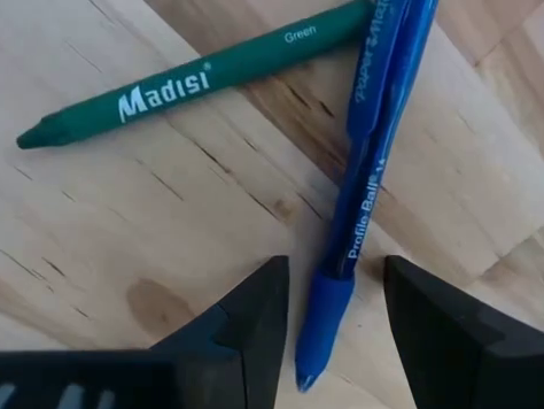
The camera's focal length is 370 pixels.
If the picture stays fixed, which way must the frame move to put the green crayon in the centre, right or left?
left
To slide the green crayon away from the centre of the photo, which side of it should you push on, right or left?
right
